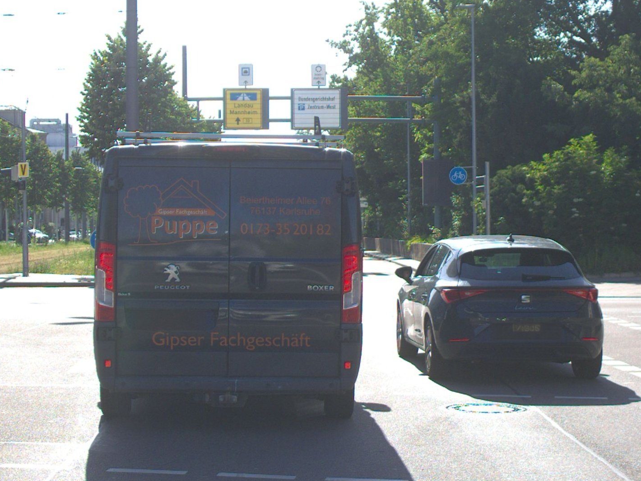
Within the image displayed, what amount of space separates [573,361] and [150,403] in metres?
4.92

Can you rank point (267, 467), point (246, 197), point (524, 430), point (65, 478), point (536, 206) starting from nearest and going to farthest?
point (65, 478) → point (267, 467) → point (246, 197) → point (524, 430) → point (536, 206)

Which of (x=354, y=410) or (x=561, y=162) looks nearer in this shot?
(x=354, y=410)

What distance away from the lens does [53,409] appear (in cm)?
1288

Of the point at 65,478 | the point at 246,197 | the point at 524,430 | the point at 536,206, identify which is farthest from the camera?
the point at 536,206

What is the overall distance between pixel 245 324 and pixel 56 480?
7.71ft

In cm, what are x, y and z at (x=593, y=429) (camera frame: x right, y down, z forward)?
(213, 146, 1209)

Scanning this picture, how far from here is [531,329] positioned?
1451 centimetres

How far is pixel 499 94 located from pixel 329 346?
148 ft

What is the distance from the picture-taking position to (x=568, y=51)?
67.1m

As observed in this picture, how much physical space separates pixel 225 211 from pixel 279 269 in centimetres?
58

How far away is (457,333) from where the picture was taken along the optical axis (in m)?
15.0

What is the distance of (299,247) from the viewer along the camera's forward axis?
11339mm

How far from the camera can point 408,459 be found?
34.7 feet

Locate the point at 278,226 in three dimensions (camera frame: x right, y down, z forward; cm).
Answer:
(-30, -10, 1130)

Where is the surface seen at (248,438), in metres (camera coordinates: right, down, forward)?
(-0.53, 1.43, 11.29)

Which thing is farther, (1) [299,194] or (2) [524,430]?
(2) [524,430]

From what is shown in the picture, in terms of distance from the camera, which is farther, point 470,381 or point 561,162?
point 561,162

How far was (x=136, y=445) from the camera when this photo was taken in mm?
11090

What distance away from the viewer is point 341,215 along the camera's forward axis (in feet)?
37.3

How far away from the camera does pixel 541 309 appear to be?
1465 cm

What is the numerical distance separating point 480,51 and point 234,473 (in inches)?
2064

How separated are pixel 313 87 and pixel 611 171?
19686mm
